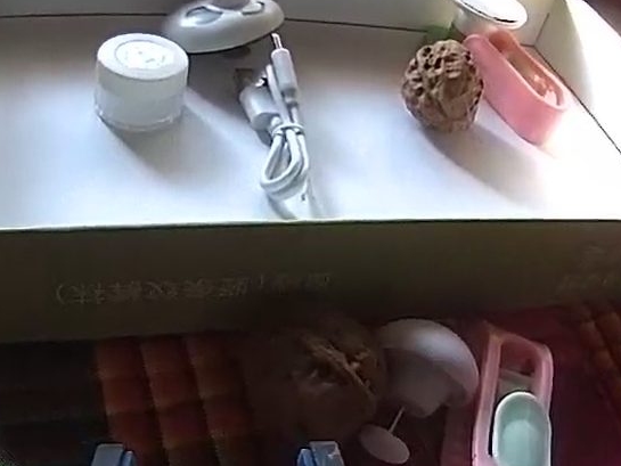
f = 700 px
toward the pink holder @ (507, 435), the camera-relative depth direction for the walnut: closer
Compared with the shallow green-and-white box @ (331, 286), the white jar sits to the left in the photo.
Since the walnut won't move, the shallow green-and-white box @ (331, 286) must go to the right in the image to meet it.
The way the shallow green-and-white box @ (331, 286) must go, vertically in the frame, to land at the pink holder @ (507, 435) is down.
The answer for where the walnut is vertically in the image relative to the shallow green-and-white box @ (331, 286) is up.
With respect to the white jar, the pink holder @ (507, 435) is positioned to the right in the frame.
